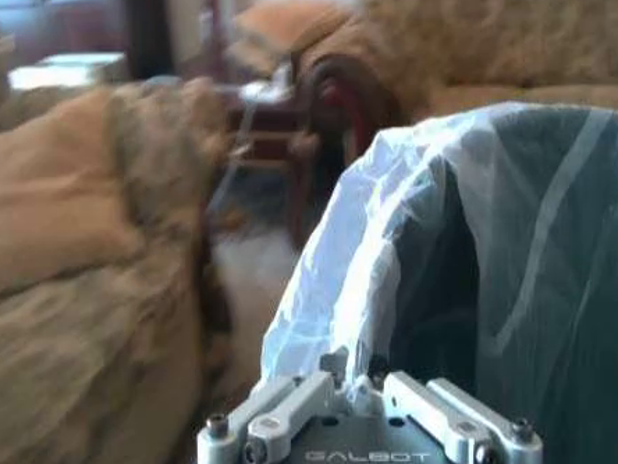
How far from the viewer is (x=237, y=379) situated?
1.44 meters

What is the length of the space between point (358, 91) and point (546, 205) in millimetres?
1391

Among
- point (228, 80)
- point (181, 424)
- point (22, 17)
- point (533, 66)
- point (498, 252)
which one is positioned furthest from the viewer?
point (22, 17)

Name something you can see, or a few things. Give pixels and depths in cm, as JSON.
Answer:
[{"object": "trash bin", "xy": [575, 294], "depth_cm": 22.6}]

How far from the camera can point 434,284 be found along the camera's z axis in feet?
0.69

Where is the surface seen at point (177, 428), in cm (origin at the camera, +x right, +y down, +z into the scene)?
(-34.6, 38.8, 122.0)

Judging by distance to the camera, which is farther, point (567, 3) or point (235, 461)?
point (567, 3)

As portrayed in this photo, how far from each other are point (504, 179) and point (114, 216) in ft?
3.47

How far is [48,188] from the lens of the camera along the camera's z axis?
109.1 centimetres

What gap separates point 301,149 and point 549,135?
1507 mm

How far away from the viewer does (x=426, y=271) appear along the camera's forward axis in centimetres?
20.6

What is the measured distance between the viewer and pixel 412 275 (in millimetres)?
202

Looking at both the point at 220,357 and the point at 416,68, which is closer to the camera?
the point at 220,357

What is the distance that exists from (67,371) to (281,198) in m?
1.44

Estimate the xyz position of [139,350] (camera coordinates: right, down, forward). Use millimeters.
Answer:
(-349, 183, 957)

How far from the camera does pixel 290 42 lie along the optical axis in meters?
1.91

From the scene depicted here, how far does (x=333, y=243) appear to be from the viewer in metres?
0.23

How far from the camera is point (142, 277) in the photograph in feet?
3.44
